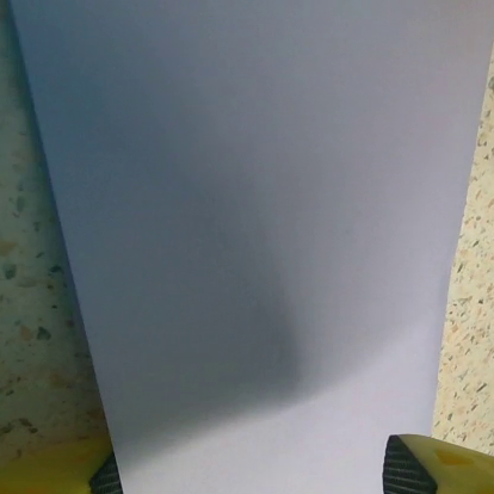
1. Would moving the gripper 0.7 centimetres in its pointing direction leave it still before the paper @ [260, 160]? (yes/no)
yes
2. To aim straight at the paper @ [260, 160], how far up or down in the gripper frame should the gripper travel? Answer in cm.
up 5.5 centimetres
